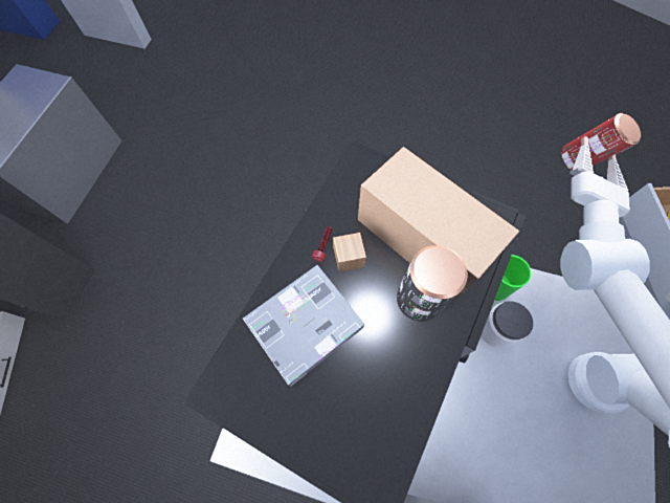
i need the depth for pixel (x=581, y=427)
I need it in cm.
76.2 cm.
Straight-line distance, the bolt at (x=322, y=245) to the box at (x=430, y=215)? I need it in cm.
16.7 cm.
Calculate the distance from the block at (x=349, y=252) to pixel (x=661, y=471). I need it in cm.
183.4 cm.
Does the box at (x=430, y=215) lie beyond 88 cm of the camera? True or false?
False.
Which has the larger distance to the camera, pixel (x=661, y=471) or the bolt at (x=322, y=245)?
Pixel (x=661, y=471).
